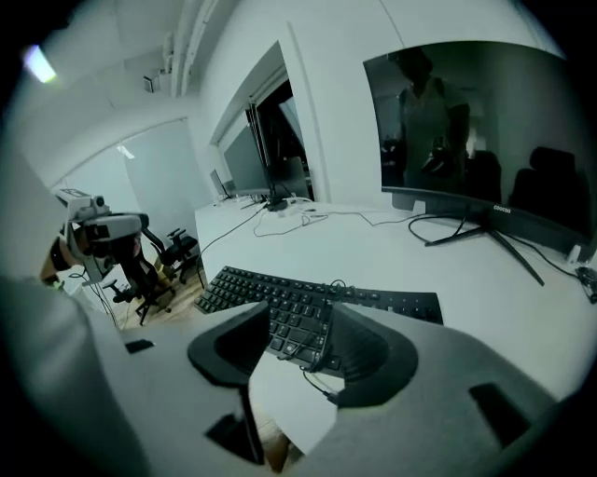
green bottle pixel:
Not in frame
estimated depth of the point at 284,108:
1.19m
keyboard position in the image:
243,284
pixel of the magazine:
No magazine in view
